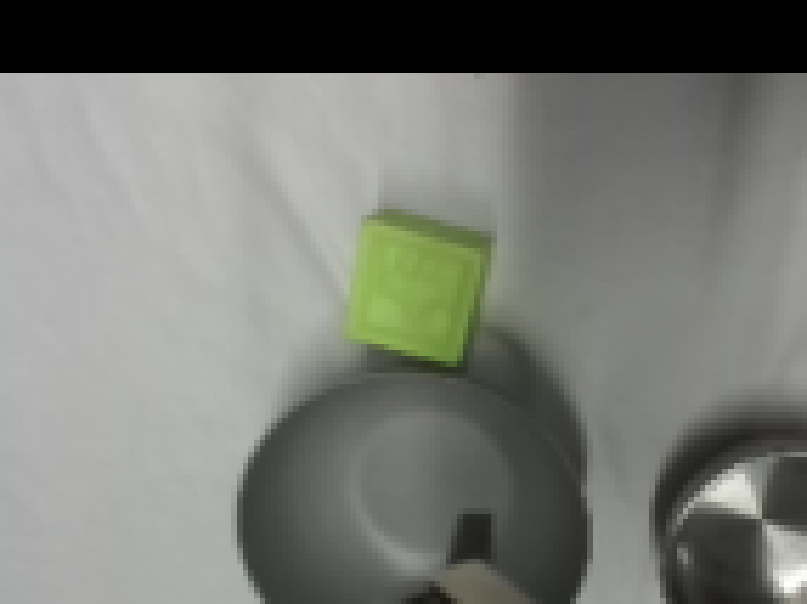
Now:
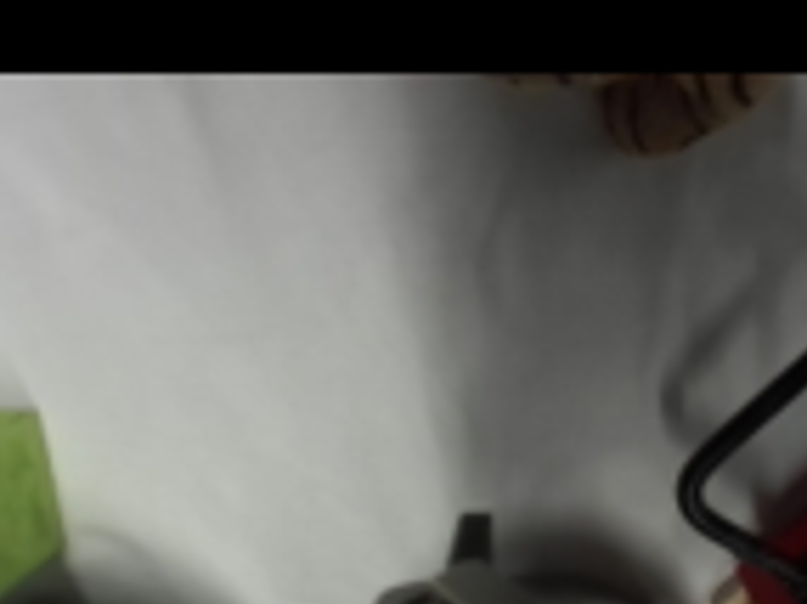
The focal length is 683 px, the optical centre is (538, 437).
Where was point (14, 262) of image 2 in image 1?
[524, 133]
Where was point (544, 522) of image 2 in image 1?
[805, 398]
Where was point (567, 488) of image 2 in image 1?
out of view
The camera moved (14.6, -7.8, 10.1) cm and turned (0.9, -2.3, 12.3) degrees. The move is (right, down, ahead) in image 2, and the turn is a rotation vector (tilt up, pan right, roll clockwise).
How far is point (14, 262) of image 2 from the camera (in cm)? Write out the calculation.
Same point in image 1: (524, 133)
Lens distortion: small
Without the rotation = (524, 133) rotated by (-0.9, 2.3, -12.3) degrees = (488, 153)
Disparity in x = 488 − 14 = 474 px
Pixels from centre = 488 − 538 = -50 px
Depth = (focal length × move right − pixels from centre × move ahead) ÷ disparity = (683 × 14.6 − (-50) × 10.1) ÷ 474 = (9971.8 − (-505)) ÷ 474 = 10476.8 ÷ 474 = 22.1 cm
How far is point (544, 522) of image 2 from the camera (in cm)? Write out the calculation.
Same point in image 1: (805, 398)
Lens distortion: small
Without the rotation = (805, 398) rotated by (-0.9, 2.3, -12.3) degrees = (823, 348)
Disparity in x = 823 − 544 = 279 px
Pixels from centre = 823 − 538 = 285 px
Depth = (focal length × move right − pixels from centre × move ahead) ÷ disparity = (683 × 14.6 − 285 × 10.1) ÷ 279 = (9971.8 − 2878.5) ÷ 279 = 7093.3 ÷ 279 = 25.4 cm
